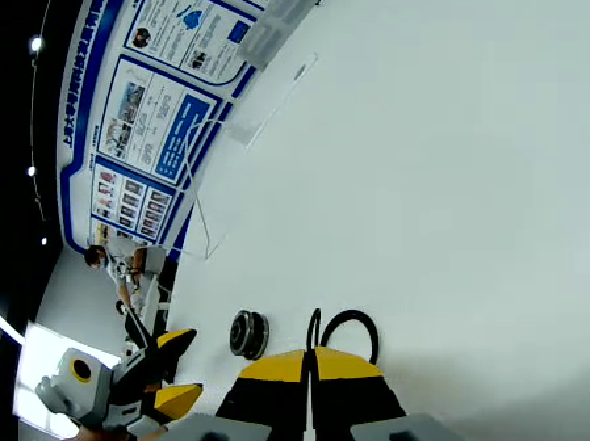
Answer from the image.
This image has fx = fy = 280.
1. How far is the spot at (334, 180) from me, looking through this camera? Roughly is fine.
22cm.
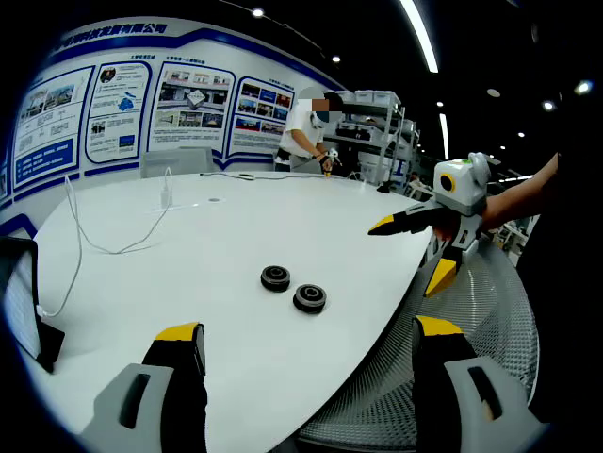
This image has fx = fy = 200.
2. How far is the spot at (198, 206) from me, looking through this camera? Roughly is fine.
53cm.
